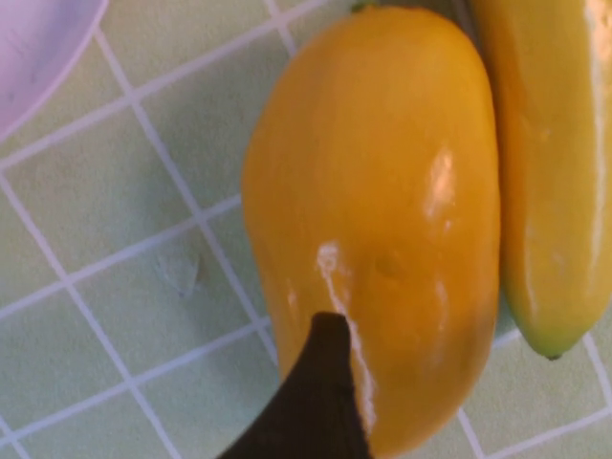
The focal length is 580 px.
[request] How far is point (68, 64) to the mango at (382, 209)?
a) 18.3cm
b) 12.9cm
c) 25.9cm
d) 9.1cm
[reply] d
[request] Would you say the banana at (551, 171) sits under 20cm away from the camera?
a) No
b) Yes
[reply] b
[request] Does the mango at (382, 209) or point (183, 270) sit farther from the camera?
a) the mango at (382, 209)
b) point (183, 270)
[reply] b
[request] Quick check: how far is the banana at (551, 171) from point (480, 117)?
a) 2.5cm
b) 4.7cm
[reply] a
